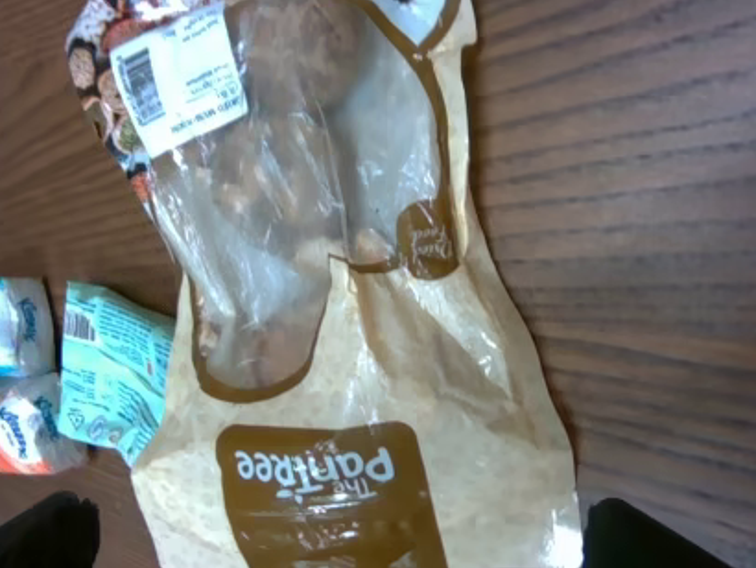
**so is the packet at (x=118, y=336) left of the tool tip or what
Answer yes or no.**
Yes

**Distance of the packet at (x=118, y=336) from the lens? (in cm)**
About 26.3 cm

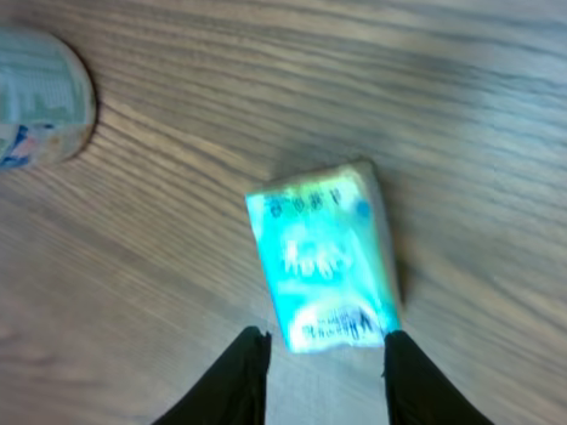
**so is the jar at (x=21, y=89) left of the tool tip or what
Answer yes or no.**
Yes

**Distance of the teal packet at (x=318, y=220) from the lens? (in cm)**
About 15.2 cm

